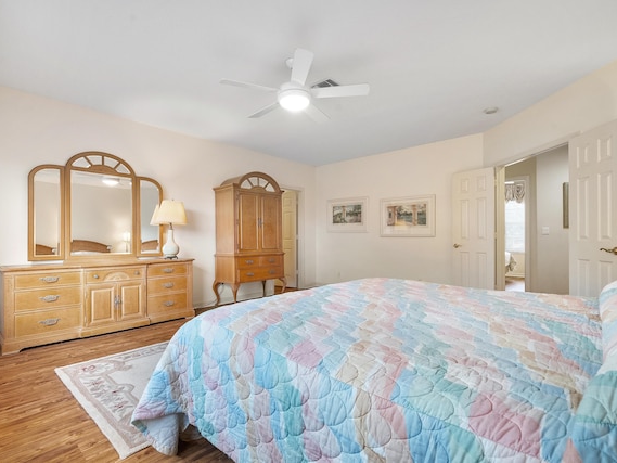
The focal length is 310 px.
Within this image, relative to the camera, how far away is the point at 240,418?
46.7 inches

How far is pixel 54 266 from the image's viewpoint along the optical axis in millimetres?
2860

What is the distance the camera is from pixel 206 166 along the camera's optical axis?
4.44m

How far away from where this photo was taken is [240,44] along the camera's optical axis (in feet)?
7.39

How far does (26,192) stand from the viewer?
9.93 ft

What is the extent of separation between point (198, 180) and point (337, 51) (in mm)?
2767

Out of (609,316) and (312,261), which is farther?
(312,261)

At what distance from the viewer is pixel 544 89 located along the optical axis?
302cm

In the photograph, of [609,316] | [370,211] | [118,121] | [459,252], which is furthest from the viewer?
[370,211]

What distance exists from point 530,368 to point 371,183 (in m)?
4.75

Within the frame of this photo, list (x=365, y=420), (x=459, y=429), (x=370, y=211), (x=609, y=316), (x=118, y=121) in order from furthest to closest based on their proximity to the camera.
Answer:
(x=370, y=211) → (x=118, y=121) → (x=609, y=316) → (x=365, y=420) → (x=459, y=429)

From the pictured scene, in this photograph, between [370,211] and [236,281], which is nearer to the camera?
[236,281]

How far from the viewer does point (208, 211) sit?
4.45m

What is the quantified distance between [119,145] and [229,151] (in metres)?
1.51

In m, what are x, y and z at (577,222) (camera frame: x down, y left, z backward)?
(-0.08, -2.46, -2.82)

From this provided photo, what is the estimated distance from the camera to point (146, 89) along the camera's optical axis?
2.92 m

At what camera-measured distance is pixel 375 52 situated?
2.37m

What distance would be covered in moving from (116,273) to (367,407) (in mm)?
3238

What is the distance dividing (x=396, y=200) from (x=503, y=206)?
4.99 ft

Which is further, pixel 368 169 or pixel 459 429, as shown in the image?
pixel 368 169

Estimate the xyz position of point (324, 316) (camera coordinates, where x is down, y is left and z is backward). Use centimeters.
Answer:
(40, -8, -143)

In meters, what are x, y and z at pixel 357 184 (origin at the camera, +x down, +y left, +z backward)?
(-0.86, -0.89, -5.62)

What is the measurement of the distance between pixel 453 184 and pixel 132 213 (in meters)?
4.31
